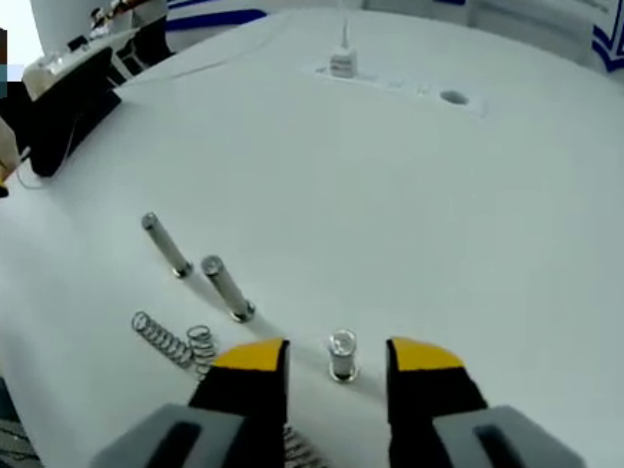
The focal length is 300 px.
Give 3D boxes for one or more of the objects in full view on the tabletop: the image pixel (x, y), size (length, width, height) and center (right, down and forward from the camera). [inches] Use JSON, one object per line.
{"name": "silver metal pin", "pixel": [344, 368], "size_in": [0.5, 0.4, 2.3], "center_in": [0.6, 2.5, 5.5]}
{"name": "silver metal pin", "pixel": [213, 268], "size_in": [0.5, 0.4, 2.2], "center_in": [-1.8, 1.4, 6.6]}
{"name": "silver metal pin", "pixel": [181, 265], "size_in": [0.7, 0.4, 2.3], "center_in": [-3.9, 0.5, 7.6]}

